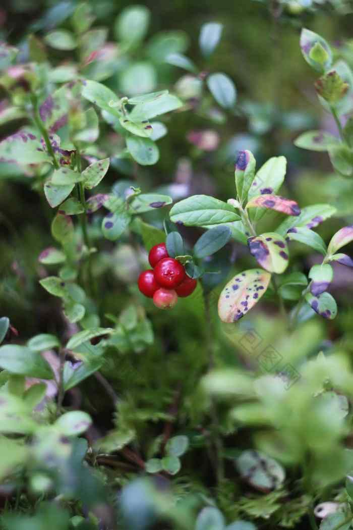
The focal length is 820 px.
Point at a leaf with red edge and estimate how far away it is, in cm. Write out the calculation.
Pixel: (242, 294)
Edge pixels: (220, 317), (264, 271)
Span in pixels = sqrt((264 - 220)**2 + (317 - 271)**2) = 64 px
Actual span ~ 1.7 cm
Depth = focal length * actual span / span in pixels = 820 * 1.7 / 64 = 21.8 cm
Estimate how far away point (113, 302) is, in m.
0.29
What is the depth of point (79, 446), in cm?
20.5
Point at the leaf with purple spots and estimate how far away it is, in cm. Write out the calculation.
Pixel: (267, 181)
Edge pixels: (251, 218), (280, 156)
Span in pixels = sqrt((280 - 251)**2 + (218 - 156)**2) = 68 px
Actual span ~ 1.8 cm
Depth = focal length * actual span / span in pixels = 820 * 1.8 / 68 = 21.7 cm
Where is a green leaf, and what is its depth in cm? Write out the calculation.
Pixel: (202, 211)
Edge pixels: (170, 211), (237, 213)
Span in pixels = sqrt((237 - 170)**2 + (213 - 211)**2) = 67 px
Actual span ~ 1.7 cm
Depth = focal length * actual span / span in pixels = 820 * 1.7 / 67 = 20.8 cm
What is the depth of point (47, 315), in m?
0.29
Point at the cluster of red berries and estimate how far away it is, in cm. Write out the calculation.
Pixel: (165, 278)
Edge pixels: (153, 246), (174, 305)
Span in pixels = sqrt((174 - 153)**2 + (305 - 246)**2) = 63 px
Actual span ~ 1.6 cm
Depth = focal length * actual span / span in pixels = 820 * 1.6 / 63 = 20.8 cm
